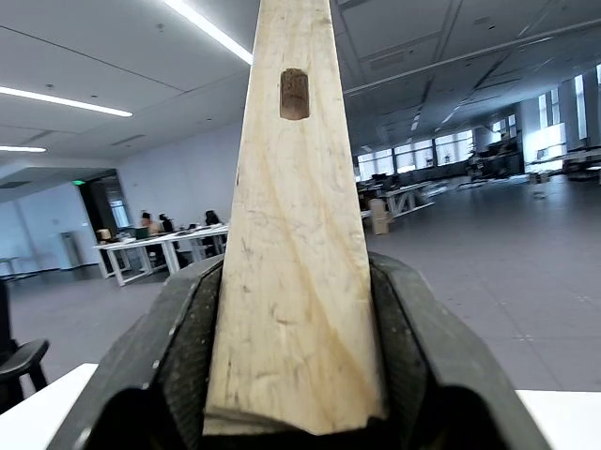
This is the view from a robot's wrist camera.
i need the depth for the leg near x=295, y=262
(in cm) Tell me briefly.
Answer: About 7.8 cm from the camera.
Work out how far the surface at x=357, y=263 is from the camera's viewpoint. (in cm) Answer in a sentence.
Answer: Its depth is about 7.7 cm.
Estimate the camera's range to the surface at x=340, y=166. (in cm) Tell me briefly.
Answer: Depth: 9.1 cm.
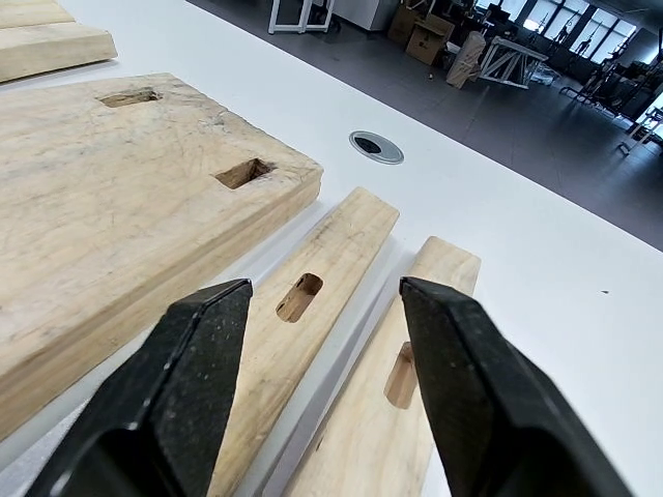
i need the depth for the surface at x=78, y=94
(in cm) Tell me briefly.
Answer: About 17.8 cm from the camera.
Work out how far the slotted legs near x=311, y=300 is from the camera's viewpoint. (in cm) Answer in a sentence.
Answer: Its depth is about 14.4 cm.
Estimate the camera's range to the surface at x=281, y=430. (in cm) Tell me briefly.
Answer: Depth: 12.0 cm.
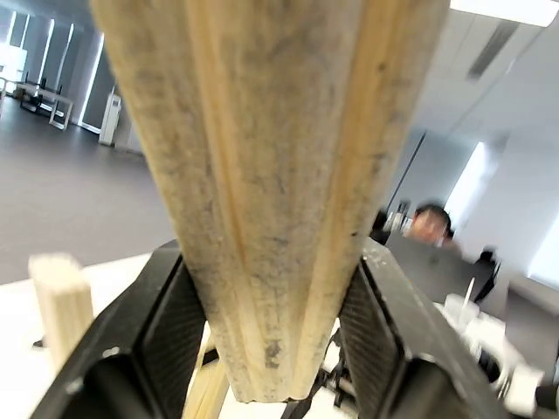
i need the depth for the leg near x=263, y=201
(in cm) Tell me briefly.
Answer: About 5.3 cm from the camera.
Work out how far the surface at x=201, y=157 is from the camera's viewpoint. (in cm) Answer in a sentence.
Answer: Its depth is about 5.0 cm.
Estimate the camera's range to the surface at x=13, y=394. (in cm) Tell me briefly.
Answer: Depth: 27.3 cm.
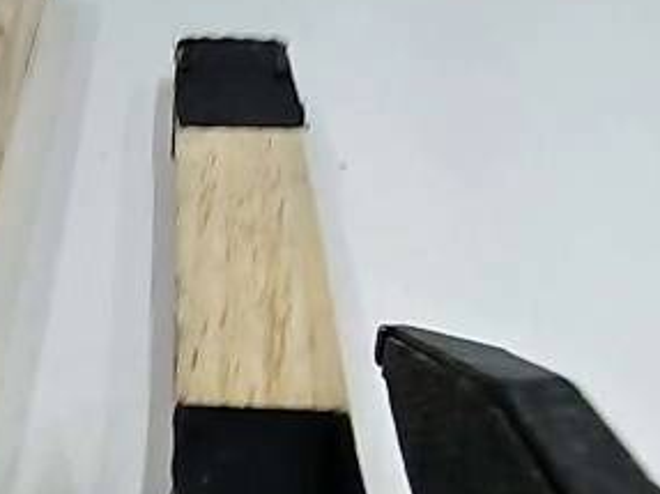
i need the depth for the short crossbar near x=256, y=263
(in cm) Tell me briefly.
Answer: About 11.7 cm from the camera.
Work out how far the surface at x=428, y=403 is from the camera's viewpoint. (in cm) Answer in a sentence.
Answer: Its depth is about 9.1 cm.
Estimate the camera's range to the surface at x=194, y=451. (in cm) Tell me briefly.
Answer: Depth: 9.4 cm.
